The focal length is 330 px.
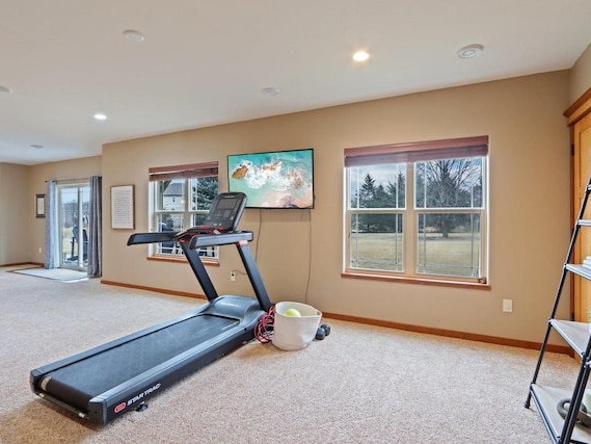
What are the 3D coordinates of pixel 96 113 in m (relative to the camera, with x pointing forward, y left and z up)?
(4.15, 2.49, 1.35)

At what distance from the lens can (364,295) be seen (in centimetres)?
376

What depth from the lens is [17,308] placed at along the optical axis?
14.1 ft

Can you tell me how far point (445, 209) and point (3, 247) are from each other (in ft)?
31.0

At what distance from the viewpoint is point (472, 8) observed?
210 cm

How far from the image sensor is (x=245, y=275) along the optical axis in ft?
14.7

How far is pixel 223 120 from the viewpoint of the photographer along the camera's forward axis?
14.5 feet

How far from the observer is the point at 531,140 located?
3033 millimetres

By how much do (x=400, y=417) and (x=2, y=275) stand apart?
8.05 metres

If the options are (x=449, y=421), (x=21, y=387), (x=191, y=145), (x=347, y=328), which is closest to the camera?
(x=449, y=421)

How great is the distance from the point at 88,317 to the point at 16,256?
19.5 ft

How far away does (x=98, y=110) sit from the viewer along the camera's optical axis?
13.2ft

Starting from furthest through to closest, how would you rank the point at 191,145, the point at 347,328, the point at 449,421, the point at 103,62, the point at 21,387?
the point at 191,145 → the point at 347,328 → the point at 103,62 → the point at 21,387 → the point at 449,421

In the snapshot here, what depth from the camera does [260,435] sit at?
185 centimetres

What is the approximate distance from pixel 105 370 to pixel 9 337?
71.6 inches

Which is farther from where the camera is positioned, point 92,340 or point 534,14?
point 92,340

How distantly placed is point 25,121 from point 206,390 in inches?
175

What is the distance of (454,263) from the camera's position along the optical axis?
3.48 metres

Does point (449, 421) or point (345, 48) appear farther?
point (345, 48)

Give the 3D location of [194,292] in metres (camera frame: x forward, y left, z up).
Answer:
(4.88, 1.48, -1.04)

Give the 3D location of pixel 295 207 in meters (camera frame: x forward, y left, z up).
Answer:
(4.02, 0.00, 0.18)

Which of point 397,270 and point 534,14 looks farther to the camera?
point 397,270

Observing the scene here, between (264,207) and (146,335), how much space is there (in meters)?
1.95
